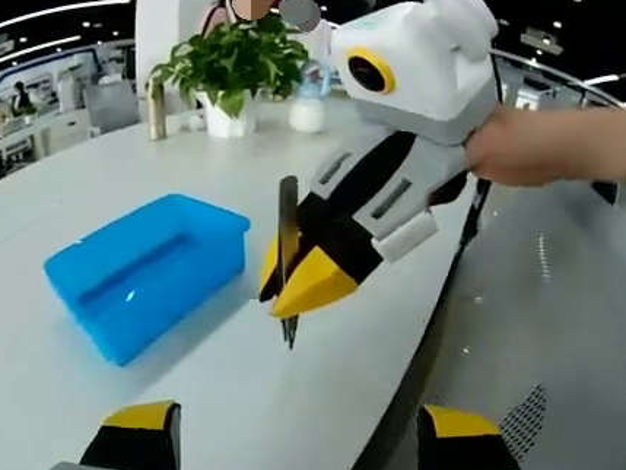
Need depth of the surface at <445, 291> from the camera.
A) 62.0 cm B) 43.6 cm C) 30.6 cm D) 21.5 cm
C
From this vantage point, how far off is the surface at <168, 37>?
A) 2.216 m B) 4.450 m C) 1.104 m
A
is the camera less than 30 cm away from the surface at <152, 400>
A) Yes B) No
A
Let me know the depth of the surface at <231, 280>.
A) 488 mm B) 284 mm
B
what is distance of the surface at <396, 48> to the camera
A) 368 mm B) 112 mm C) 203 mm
B
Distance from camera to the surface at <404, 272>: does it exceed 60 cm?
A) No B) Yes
A
